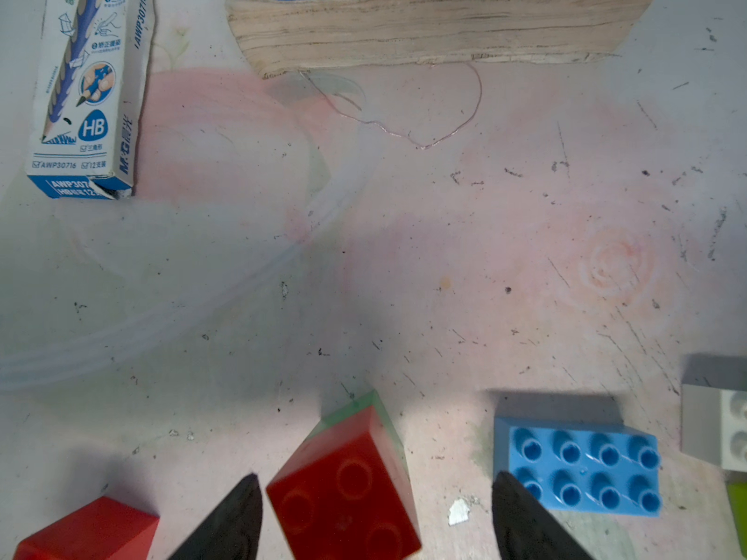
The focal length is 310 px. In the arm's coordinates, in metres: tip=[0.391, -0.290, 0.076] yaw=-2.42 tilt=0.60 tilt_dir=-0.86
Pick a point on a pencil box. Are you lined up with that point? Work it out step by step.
Pencil box: at (95, 33)
Where the gripper would land, going straight down: (376, 477)
Gap right in the image ≈ -0.148 m
Gap up in the image ≈ 0.193 m
Image right, in the arm's axes = (cos(yaw), sin(yaw)) = (cos(-2.42), sin(-2.42)) = (-0.751, -0.661)
Image up, in the arm's axes = (-sin(yaw), cos(yaw)) = (0.661, -0.751)
Move = gap right × image right + gap up × image up = -0.148 × (-0.751, -0.661) + 0.193 × (0.661, -0.751) = (0.239, -0.047) m
Target = tip + move = (0.391, -0.290) + (0.239, -0.047) = (0.630, -0.337) m
Distance to move = √(0.239² + (-0.047)²) = 0.244 m
Lined up (within 0.02 m)? 0.244 ≥ 0.02, so no
